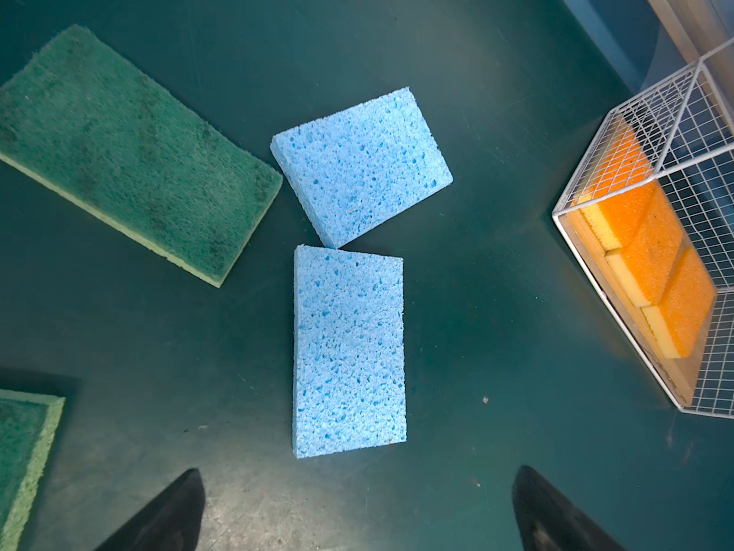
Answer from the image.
Q1. distance from the point at (404, 309) to the point at (528, 405)?
[A] 45.8 cm
[B] 14.8 cm
[C] 80.6 cm
[D] 26.0 cm
A1. [B] 14.8 cm

Q2. Given the dark green table seen at (519, 333) and the dark green sponge seen at (123, 151), return the one closer to the camera.
[A] the dark green sponge
[B] the dark green table
A2. [A] the dark green sponge

Q3. What's the straight distance from the dark green sponge seen at (123, 151) over to the light blue sponge seen at (349, 350)?
[A] 5.1 cm
[B] 9.0 cm
[C] 28.0 cm
[D] 15.9 cm
A3. [D] 15.9 cm

Q4. is the light blue sponge seen at (349, 350) further away than 10 cm from cam
[A] Yes
[B] No
A4. [A] Yes

